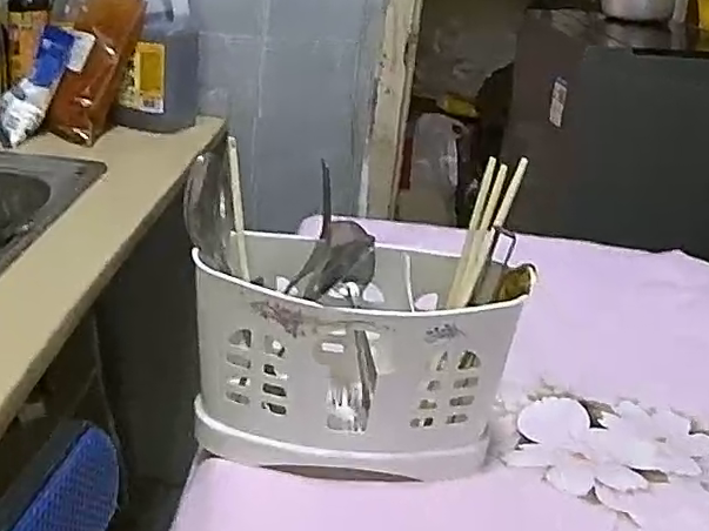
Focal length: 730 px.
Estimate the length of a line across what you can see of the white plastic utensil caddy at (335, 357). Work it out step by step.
Physical span ≈ 17.8 cm
Endpoints: (198, 344), (503, 373)
Span in pixels = sqrt((503 - 198)^2 + (373 - 344)^2) = 306 px
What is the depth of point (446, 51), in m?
2.236
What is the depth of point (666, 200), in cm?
149.1
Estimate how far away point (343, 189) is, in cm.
107.2
